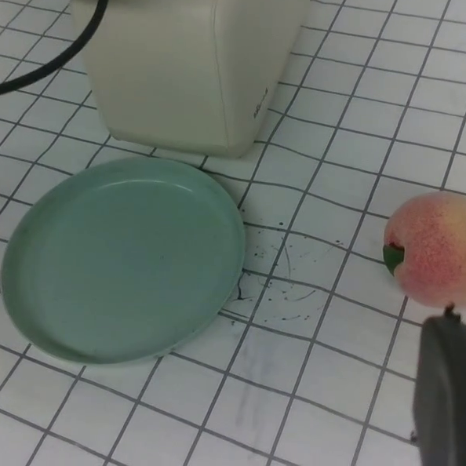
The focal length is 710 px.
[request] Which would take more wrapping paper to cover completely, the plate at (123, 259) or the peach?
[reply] the plate
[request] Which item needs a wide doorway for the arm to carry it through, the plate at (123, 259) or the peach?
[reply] the plate
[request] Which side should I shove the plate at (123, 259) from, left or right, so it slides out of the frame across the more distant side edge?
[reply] left
